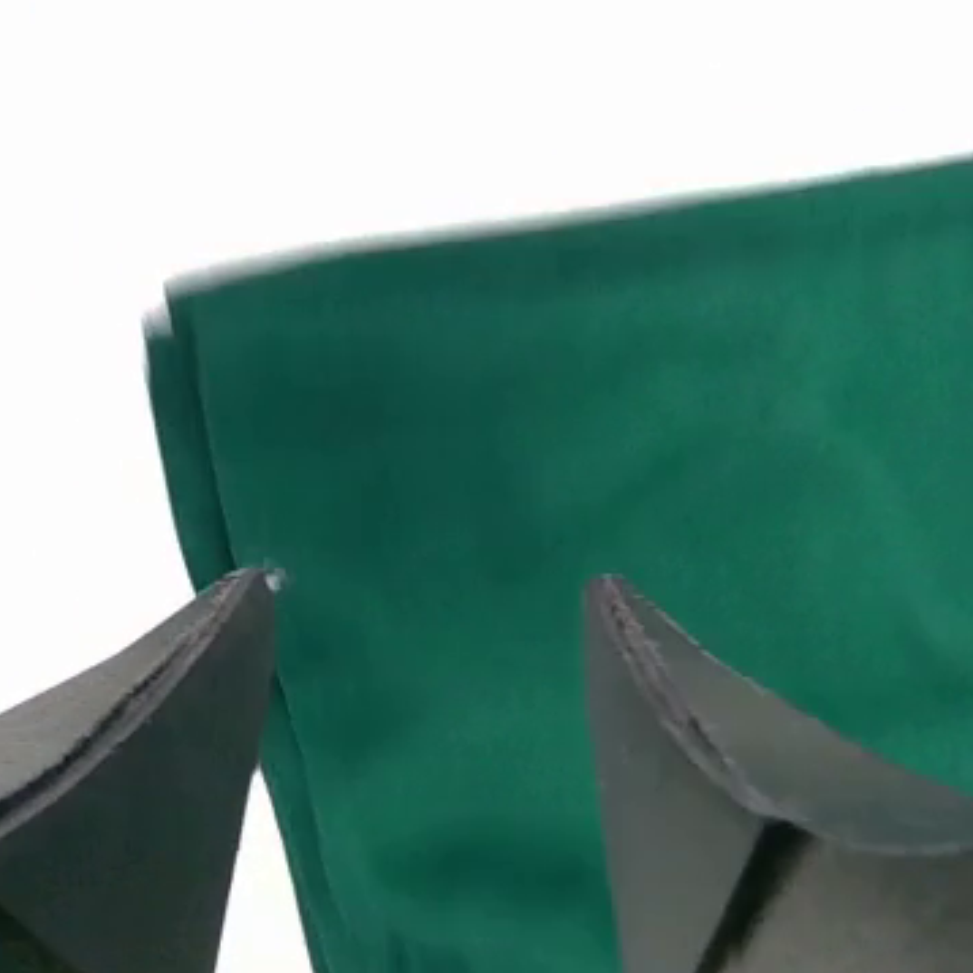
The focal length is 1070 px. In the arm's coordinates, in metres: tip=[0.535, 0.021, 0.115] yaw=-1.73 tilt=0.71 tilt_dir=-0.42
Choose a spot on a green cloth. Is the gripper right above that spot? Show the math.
Green cloth: at (963, 444)
Going straight down, the gripper lands at: (355, 463)
Offset right in the picture ≈ 0.158 m
Offset up in the picture ≈ -0.001 m
Picture right, in the arm's axes = (cos(yaw), sin(yaw)) = (cos(-1.73), sin(-1.73)) = (-0.159, -0.987)
Picture up, in the arm's axes = (-sin(yaw), cos(yaw)) = (0.987, -0.159)
Move = offset right × picture right + offset up × picture up = 0.158 × (-0.159, -0.987) + (-0.001) × (0.987, -0.159) = (-0.026, -0.156) m
Target = tip + move = (0.535, 0.021) + (-0.026, -0.156) = (0.509, -0.135) m
Distance to move = √((-0.026)² + (-0.156)²) = 0.158 m
Lined up (within 0.02 m)? 0.158 ≥ 0.02, so no
